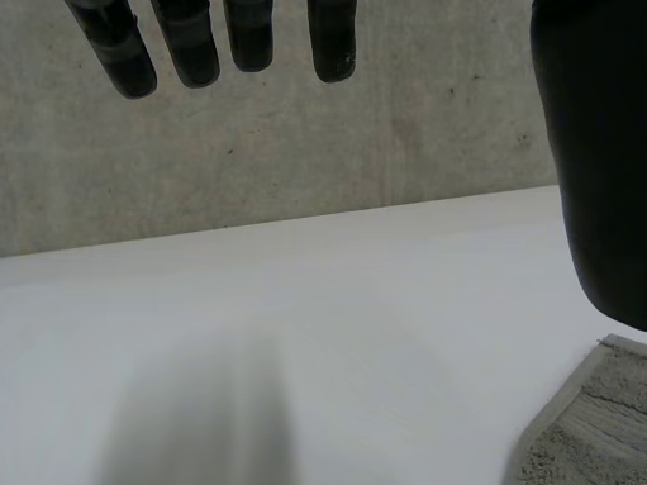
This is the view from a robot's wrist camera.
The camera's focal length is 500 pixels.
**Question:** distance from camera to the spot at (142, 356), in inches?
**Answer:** about 14 inches

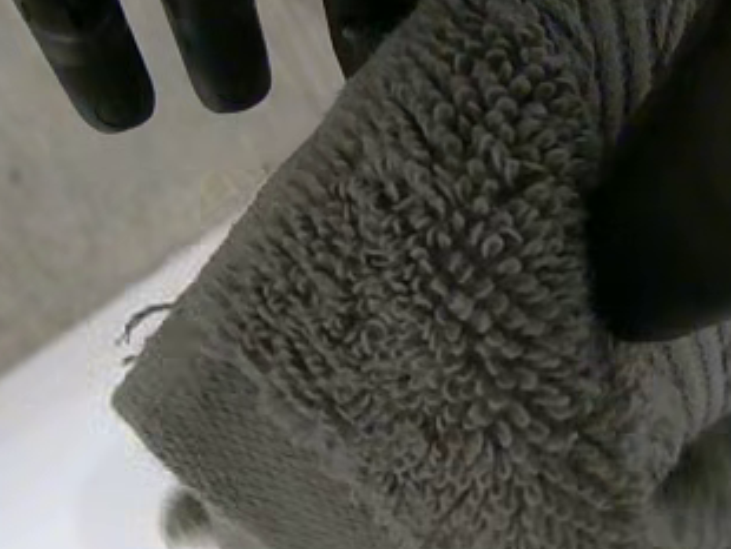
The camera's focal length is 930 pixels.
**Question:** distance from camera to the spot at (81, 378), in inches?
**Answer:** about 22 inches

